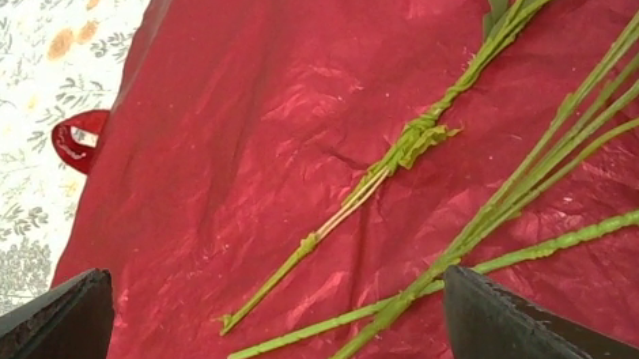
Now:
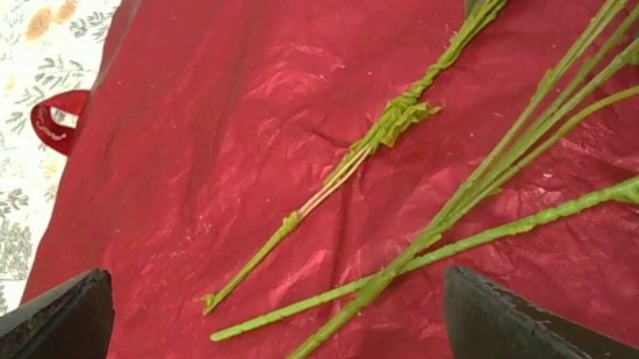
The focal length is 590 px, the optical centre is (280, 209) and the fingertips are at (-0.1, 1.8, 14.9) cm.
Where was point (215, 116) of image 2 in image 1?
[233, 136]
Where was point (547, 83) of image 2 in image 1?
[567, 107]
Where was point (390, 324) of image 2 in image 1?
[409, 348]
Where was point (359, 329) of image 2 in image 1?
[377, 352]
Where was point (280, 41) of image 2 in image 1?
[299, 63]
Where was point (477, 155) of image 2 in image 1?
[496, 178]
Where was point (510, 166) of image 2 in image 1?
[530, 189]
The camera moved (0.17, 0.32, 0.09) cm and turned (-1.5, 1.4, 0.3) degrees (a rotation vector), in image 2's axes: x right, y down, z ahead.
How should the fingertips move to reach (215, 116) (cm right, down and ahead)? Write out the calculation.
Match in image 1: (233, 136)
Lens distortion: small
Without the rotation = (233, 136) rotated by (1.5, -1.4, -0.3) degrees = (218, 120)
Parallax in y = 120 - 116 = 4 px, too small to triangulate
Depth by eye ≈ 39.3 cm
Right of the camera = (x - centre x) * depth / focal length = (215 - 280) * 39.3 / 590 = -4.3 cm
Down from the camera = (y - centre y) * depth / focal length = (116 - 209) * 39.3 / 590 = -6.2 cm
Offset = (right, down, depth) - fingertips = (-4.3, -6.2, 39.3) - (-0.1, 1.8, 14.9) = (-4.2, -8.0, 24.4) cm
Is that point where the fingertips would close? no
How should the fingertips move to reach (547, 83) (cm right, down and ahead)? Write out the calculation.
Match in image 1: (567, 107)
Lens distortion: small
Without the rotation = (567, 107) rotated by (1.5, -1.4, -0.3) degrees = (550, 91)
Parallax in y = 91 - 83 = 8 px, too small to triangulate
Depth by eye ≈ 25.4 cm
Right of the camera = (x - centre x) * depth / focal length = (547 - 280) * 25.4 / 590 = 11.5 cm
Down from the camera = (y - centre y) * depth / focal length = (83 - 209) * 25.4 / 590 = -5.4 cm
Offset = (right, down, depth) - fingertips = (11.5, -5.4, 25.4) - (-0.1, 1.8, 14.9) = (11.6, -7.2, 10.5) cm
Is that point where the fingertips would close? no
